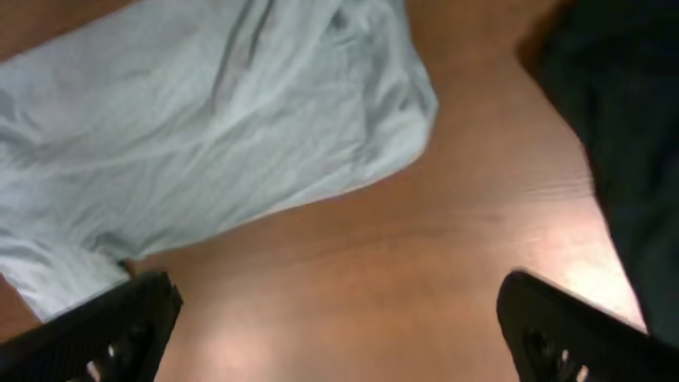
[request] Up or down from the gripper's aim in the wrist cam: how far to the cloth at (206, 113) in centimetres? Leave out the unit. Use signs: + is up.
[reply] 0.4
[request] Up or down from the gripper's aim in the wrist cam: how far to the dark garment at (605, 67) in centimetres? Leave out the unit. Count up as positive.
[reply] 5.0
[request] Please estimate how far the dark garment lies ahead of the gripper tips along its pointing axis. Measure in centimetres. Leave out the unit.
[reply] 18.1
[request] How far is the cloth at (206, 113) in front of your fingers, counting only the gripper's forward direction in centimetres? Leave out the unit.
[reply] 24.8
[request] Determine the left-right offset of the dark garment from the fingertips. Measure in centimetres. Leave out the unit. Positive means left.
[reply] -18.6
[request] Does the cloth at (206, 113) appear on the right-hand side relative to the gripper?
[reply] no
